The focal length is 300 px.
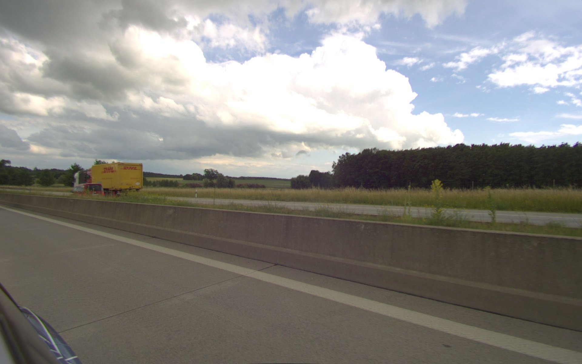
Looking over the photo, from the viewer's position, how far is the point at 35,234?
935 centimetres

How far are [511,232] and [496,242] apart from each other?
0.20m

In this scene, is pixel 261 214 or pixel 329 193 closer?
pixel 261 214

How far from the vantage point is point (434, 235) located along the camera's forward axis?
3986 millimetres

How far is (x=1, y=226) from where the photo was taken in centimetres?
1134

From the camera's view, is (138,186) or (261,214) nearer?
(261,214)

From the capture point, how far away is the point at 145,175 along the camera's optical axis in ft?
101

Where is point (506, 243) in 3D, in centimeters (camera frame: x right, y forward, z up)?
(254, 349, -70)

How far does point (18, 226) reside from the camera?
11.4m

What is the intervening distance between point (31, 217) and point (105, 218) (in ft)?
22.8

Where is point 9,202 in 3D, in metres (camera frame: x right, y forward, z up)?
(-22.04, 24.05, -1.64)

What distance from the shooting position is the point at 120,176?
30.4 metres

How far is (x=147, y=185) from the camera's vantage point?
31.1 meters

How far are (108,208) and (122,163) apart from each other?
21433 mm

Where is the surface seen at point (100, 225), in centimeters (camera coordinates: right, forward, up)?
(-694, 1129, -161)

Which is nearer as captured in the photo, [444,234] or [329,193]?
[444,234]

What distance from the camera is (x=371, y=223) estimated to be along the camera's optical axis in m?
4.59

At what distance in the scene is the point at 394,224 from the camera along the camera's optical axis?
4.38 meters

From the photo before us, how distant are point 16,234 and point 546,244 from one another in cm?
1294

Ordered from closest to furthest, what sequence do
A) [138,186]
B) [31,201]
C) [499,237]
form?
[499,237], [31,201], [138,186]

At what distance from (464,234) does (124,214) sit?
10072mm

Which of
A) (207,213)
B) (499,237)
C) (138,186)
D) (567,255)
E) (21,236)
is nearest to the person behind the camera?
(567,255)

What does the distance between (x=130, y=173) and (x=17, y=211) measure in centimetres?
1145
